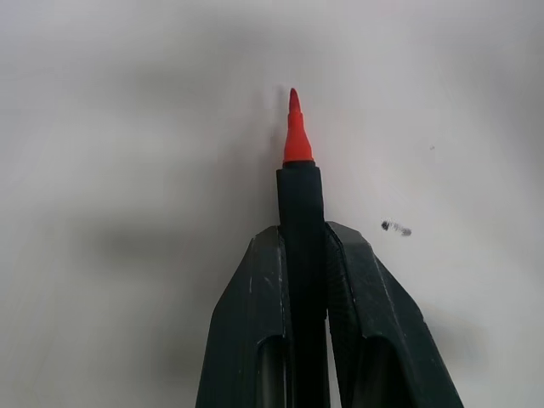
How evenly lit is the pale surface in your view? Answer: It is unevenly lit, with soft, blurry shadows across it.
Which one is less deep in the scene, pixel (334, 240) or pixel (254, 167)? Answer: pixel (334, 240)
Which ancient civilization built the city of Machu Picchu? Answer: The Inca
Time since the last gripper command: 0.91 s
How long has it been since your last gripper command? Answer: 0.91 seconds
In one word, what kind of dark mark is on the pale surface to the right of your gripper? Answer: Smudge
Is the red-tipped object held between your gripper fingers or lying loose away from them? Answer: It is held between my gripper fingers.
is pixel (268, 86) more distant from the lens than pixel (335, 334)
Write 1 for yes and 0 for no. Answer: 1
